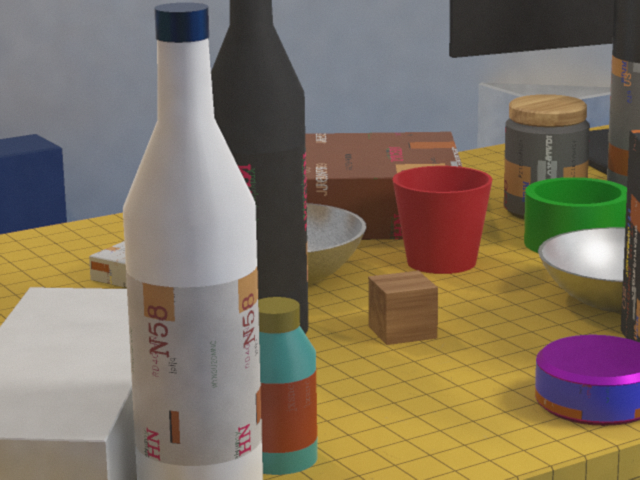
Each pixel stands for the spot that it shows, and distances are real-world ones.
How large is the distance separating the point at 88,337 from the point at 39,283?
0.997 ft

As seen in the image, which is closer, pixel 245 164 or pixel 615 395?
pixel 615 395

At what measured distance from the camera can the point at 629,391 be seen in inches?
43.16

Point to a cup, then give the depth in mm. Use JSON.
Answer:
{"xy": [442, 216], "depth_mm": 1376}

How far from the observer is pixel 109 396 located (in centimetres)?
100.7

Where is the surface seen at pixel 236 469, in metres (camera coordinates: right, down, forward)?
(-0.049, 0.135, 0.975)

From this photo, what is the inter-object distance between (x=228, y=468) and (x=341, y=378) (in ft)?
0.758

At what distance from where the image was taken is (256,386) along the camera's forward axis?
0.978m

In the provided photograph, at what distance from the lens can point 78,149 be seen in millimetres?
3811

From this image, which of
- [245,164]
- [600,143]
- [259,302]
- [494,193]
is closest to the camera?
[259,302]

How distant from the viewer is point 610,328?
1.276 metres

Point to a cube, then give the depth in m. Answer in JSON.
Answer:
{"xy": [403, 307], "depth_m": 1.244}

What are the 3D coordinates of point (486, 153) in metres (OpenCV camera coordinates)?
(0.177, -0.092, 1.770)

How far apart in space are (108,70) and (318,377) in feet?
8.634

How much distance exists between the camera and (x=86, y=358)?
3.498ft

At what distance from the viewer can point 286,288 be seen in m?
1.243

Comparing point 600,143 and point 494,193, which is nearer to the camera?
point 494,193

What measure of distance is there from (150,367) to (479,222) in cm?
50.6

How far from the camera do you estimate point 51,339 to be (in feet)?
3.606
